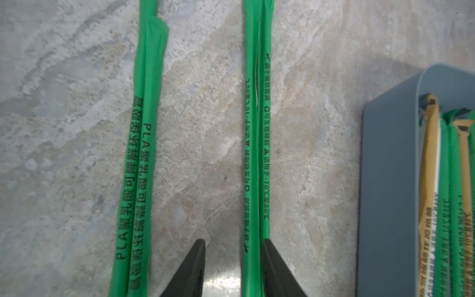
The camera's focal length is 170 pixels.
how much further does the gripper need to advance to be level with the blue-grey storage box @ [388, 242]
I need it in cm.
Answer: About 1.2 cm
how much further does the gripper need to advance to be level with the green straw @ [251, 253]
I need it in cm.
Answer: About 0.7 cm
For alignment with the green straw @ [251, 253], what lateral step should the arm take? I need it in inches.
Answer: 0.4 in to the right
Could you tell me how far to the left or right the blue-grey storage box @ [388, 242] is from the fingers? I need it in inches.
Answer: 4.1 in to the right
